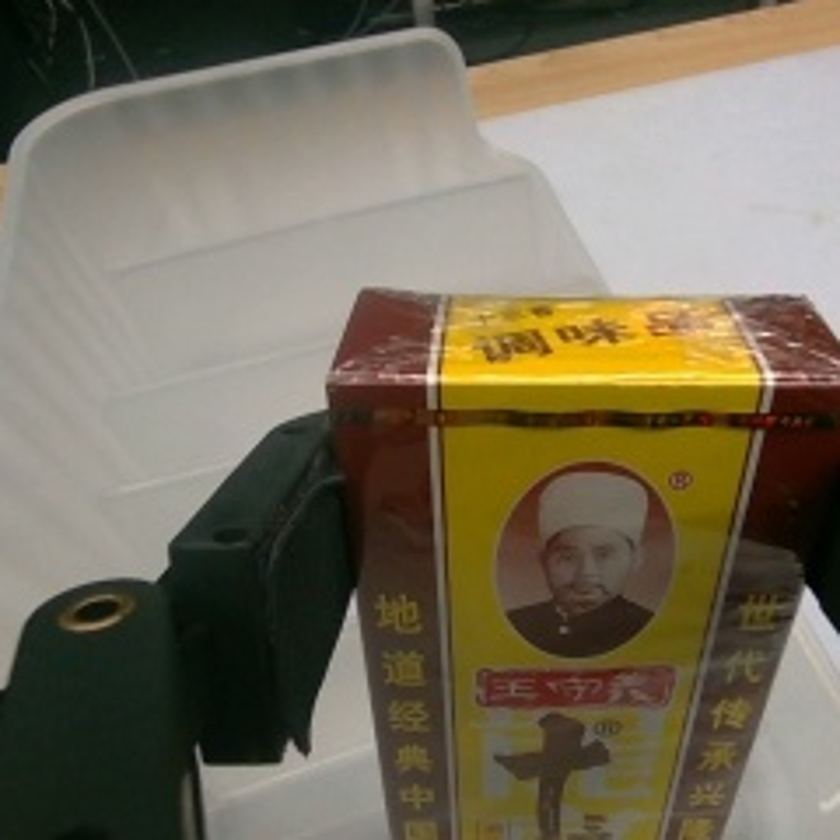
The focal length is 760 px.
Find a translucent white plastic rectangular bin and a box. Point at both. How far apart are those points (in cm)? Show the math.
Translucent white plastic rectangular bin: pixel (236, 190), depth ≈ 23.9 cm
Box: pixel (593, 442), depth ≈ 7.8 cm
Difference across the image ≈ 12.0 cm
Depth difference = 23.9 - 7.8 = 16.1 cm
Total distance = √(difference across the image² + depth difference²) = √(12.0² + 16.1²) = 20.1 cm
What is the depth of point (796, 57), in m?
0.384
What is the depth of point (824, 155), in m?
0.329
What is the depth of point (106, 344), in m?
0.203
